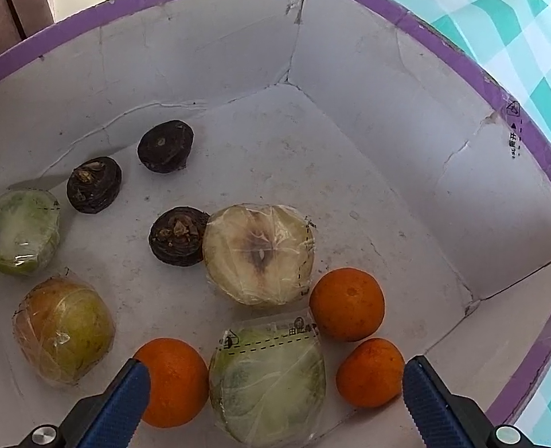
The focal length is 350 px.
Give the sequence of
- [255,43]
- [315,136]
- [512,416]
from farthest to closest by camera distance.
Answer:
[315,136] → [255,43] → [512,416]

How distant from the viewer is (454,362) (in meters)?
0.154

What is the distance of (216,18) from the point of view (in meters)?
0.209

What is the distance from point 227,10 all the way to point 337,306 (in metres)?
0.201

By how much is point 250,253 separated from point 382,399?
0.105 metres

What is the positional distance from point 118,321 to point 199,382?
73mm

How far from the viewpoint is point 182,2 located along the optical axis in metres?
0.186

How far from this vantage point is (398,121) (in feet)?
0.748

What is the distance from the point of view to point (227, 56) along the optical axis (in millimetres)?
243

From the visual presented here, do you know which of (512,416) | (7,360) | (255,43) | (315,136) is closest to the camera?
(512,416)

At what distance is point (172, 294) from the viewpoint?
0.205m

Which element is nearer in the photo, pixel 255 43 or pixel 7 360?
pixel 7 360

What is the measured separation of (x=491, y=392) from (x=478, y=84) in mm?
161

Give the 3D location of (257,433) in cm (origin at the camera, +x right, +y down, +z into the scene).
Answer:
(-0.8, 9.5, 14.0)

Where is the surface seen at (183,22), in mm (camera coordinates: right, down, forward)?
(-59, -134, 200)

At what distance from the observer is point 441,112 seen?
19.7 centimetres

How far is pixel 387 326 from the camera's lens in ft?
0.681

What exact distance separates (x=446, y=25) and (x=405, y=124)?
0.121 meters

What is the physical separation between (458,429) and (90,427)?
0.307ft

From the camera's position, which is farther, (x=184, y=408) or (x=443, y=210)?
(x=443, y=210)

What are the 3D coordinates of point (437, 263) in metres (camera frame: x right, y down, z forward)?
(0.115, 0.025, 0.231)

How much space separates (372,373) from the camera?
0.162 m

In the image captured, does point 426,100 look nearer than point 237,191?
Yes
